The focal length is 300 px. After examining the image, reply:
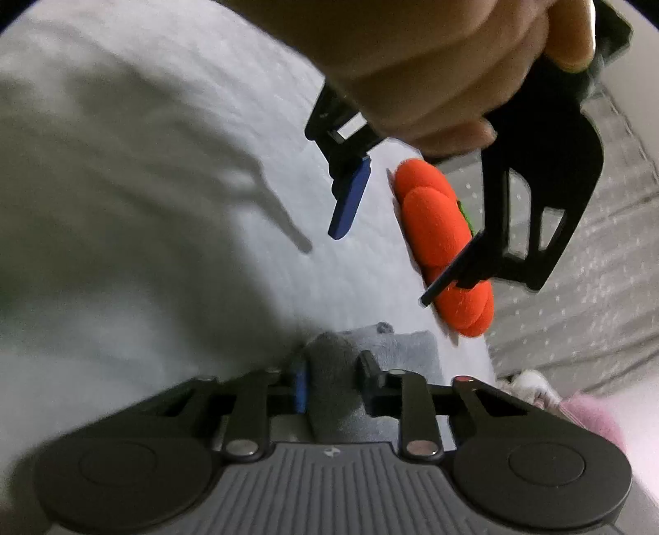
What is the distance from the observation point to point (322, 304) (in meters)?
0.18

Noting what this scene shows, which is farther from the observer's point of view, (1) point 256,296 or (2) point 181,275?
(1) point 256,296

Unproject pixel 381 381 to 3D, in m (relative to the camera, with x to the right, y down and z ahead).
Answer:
(0.017, 0.032, 0.099)

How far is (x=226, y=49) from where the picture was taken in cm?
17.3

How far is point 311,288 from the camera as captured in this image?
0.17 metres

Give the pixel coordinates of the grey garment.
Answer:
(333, 362)

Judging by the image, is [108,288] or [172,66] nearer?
[108,288]

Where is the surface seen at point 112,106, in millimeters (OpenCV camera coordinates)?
(-87, -71, 84)

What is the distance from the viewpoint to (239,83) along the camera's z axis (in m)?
0.17

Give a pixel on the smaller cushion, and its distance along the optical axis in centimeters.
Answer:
(433,222), 45.8 centimeters

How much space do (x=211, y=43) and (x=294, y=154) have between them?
112 mm

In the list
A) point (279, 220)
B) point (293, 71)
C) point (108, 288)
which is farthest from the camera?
point (293, 71)

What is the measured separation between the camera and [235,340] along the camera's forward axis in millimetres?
114

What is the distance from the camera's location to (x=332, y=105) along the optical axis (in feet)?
0.50

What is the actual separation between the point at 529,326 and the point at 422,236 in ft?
7.09

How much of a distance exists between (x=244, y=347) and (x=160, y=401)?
46mm

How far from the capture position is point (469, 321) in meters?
0.50

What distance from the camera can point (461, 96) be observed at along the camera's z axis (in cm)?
6.2

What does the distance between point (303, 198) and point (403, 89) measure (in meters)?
0.15
